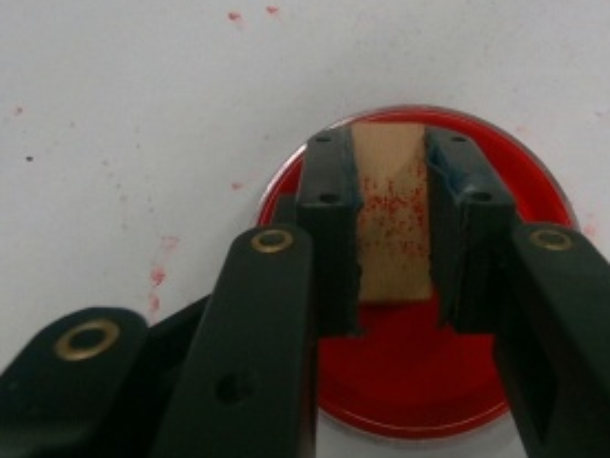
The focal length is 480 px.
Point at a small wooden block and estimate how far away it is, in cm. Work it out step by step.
Pixel: (405, 271)
Opposite edges: (387, 125), (396, 302)
Span in the image = √((396 − 387)² + (302 − 125)²) = 177 px
Physical span ≈ 3.8 cm
Depth = focal length × physical span / span in the image = 480 × 3.8 / 177 = 10.3 cm
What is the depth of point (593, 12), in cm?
13.7
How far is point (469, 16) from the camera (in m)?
0.140
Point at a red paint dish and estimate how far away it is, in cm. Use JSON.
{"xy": [409, 386], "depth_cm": 10.5}
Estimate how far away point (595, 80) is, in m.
0.132
